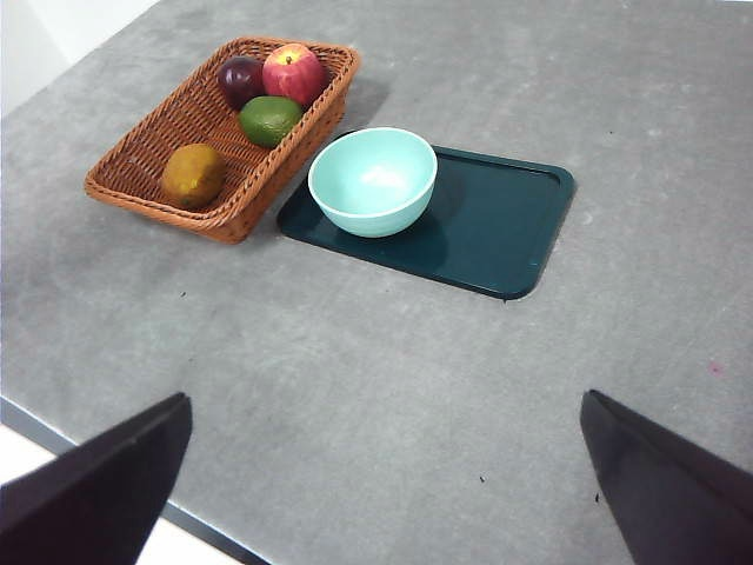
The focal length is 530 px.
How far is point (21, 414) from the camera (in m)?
0.46
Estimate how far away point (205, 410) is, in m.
0.43
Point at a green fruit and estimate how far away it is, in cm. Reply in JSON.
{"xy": [272, 118], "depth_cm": 56.3}
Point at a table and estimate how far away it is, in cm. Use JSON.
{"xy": [354, 390], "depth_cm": 41.9}
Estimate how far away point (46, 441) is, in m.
0.44
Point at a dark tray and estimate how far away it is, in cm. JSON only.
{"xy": [494, 225], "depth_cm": 49.4}
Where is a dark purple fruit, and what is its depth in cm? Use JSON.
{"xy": [241, 80], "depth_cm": 60.5}
